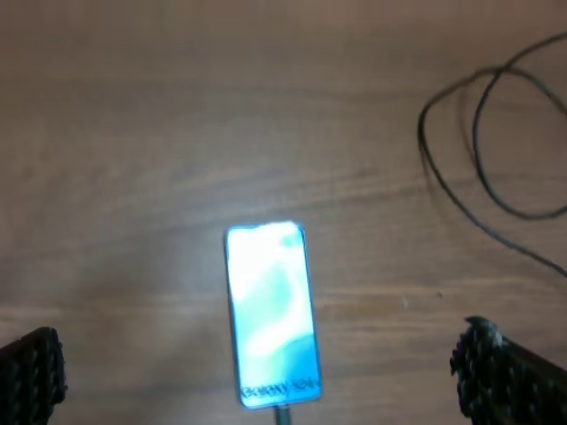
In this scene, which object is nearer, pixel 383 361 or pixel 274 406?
pixel 274 406

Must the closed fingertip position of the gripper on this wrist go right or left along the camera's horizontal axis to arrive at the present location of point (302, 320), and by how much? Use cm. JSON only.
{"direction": "right", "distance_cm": 2.7}

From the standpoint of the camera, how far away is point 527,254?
0.451 meters

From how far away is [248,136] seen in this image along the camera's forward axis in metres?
0.388

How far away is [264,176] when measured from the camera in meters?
0.383

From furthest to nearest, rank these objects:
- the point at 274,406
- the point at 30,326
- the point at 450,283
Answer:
the point at 450,283 > the point at 274,406 > the point at 30,326

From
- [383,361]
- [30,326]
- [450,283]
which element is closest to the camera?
[30,326]

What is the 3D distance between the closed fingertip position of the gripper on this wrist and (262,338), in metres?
0.261

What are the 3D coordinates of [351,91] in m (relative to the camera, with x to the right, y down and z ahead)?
(0.074, -0.134, 0.433)

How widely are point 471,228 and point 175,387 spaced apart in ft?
1.138

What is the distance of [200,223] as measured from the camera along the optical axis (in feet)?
1.166

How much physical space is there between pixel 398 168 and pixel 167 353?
30.1 cm

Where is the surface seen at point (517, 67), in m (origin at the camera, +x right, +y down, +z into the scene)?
(0.295, -0.183, 0.509)

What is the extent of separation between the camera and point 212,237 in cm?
35.6

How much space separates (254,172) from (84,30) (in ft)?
0.725

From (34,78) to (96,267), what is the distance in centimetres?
18.9

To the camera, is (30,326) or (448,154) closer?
(30,326)

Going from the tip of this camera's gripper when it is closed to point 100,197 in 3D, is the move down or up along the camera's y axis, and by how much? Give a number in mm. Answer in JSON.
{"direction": "up", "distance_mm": 47}

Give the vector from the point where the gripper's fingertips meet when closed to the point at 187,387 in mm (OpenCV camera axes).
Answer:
(-74, 118, 229)

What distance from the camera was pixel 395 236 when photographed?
16.13 inches

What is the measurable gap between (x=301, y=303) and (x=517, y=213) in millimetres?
281

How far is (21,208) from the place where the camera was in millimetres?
314

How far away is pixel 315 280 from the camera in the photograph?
37.6 cm

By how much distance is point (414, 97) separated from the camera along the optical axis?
455mm

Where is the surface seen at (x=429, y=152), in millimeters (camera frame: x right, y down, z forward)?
(162, -67, 444)

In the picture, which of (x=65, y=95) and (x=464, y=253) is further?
(x=464, y=253)

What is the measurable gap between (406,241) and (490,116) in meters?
0.200
